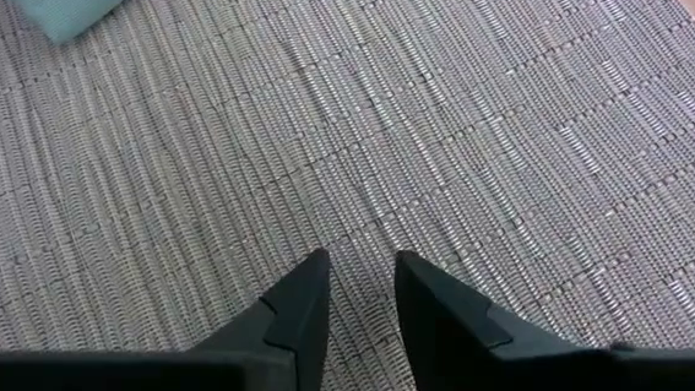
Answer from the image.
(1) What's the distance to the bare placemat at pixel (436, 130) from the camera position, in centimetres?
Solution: around 12.9 cm
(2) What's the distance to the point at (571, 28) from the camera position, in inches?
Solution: around 5.6 in
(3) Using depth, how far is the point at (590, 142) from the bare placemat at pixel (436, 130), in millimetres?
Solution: around 50 mm
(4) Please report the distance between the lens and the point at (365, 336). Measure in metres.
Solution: around 0.108 m
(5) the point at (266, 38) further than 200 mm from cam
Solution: no
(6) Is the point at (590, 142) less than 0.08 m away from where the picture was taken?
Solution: no
